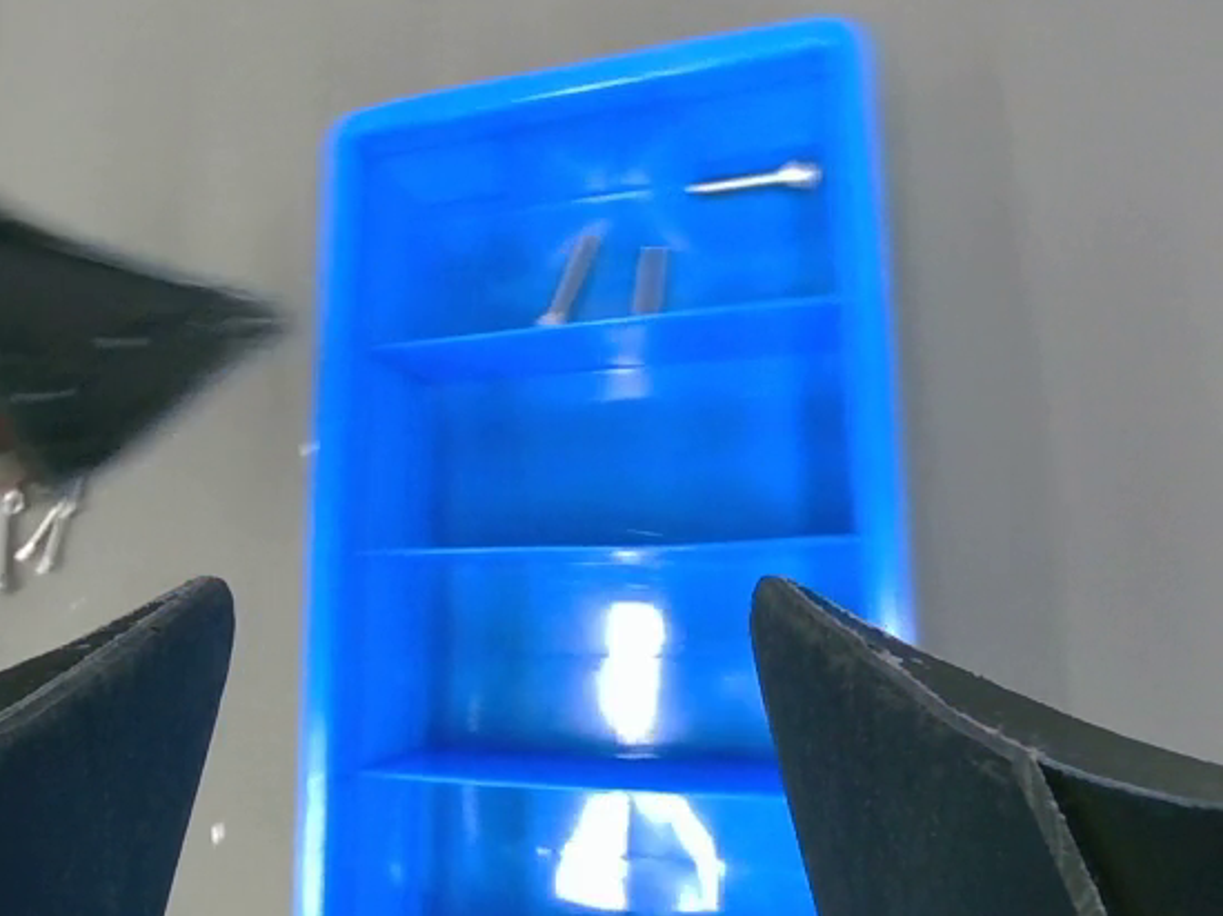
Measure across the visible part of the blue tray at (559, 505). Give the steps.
Real span ≈ 19.7 cm
Opposite edges: (317, 501), (902, 522)
Span in pixels = √((902 − 317)² + (522 − 501)²) = 585 px
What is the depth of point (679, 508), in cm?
35.8
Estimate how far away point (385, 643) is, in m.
0.34
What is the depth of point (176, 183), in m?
0.48
